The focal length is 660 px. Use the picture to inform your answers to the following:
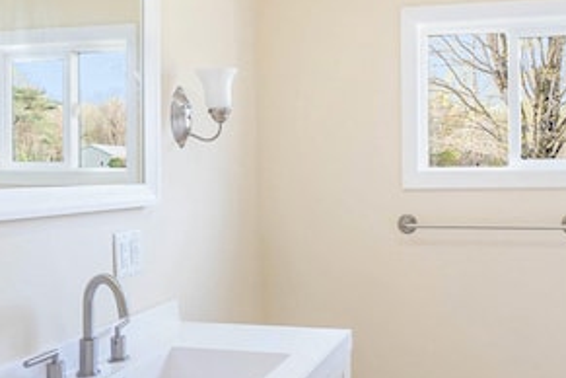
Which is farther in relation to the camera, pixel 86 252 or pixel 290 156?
pixel 290 156

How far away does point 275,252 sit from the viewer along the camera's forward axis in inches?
110

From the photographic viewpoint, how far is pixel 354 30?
265 cm

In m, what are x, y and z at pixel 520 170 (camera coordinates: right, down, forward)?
(0.92, -0.07, 2.48)

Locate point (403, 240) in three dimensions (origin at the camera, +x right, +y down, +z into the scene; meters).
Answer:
(0.49, 0.20, 2.62)

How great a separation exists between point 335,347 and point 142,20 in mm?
1046

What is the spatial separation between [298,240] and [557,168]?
107 centimetres

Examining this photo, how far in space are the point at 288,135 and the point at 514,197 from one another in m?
0.94

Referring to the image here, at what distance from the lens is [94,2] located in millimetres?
1720

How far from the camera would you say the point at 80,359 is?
5.17 ft

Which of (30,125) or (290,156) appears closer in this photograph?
(30,125)

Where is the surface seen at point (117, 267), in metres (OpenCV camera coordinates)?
(-0.43, 0.21, 1.80)

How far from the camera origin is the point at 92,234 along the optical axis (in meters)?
1.71

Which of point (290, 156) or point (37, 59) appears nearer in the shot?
point (37, 59)

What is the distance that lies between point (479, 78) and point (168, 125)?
1.31m

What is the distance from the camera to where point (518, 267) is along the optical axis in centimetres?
248

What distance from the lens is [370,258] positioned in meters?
2.67

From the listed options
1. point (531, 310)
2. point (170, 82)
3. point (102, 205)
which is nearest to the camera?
point (102, 205)

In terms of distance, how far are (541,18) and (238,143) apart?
1261 millimetres

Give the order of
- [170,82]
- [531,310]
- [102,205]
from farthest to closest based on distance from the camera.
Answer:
[531,310], [170,82], [102,205]

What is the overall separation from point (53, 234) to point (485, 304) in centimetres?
165

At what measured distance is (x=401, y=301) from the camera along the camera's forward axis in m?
2.63

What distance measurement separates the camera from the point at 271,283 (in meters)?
2.81
